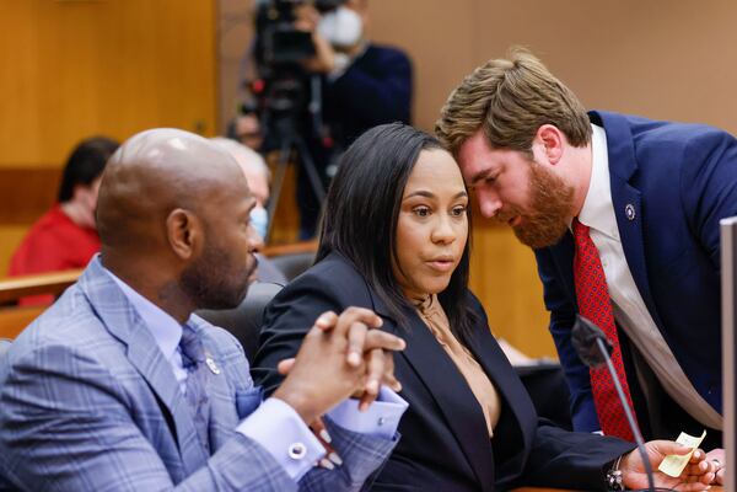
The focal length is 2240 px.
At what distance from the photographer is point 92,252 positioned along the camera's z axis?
9391 mm

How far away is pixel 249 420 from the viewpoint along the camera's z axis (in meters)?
2.93

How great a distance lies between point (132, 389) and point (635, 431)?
762 mm

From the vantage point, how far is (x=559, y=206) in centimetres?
502

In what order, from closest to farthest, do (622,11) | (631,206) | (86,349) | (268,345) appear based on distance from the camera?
1. (86,349)
2. (268,345)
3. (631,206)
4. (622,11)

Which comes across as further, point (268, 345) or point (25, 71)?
point (25, 71)

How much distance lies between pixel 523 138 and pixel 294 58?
701 centimetres

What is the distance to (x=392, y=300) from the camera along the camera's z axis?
13.6 feet

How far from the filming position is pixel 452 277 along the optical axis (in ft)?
14.9

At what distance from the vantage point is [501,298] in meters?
12.6

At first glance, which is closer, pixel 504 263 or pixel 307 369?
pixel 307 369

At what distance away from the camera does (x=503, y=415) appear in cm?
430

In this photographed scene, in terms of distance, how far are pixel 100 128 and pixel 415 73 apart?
2.57 m

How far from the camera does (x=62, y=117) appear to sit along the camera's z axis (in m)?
14.9

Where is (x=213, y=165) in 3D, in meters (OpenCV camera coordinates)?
(-0.21, -0.11, 3.05)

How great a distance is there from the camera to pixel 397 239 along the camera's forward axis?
4.16m

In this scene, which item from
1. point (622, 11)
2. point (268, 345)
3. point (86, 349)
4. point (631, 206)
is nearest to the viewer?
point (86, 349)

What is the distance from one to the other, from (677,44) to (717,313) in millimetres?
6677

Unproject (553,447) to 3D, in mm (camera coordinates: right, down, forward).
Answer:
(363, 395, 4391)

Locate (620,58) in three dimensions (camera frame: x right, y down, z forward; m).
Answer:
(1.34, -0.99, 11.83)

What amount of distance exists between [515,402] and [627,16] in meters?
7.73

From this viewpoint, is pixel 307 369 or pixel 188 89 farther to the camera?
pixel 188 89

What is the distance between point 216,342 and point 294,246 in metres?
6.38
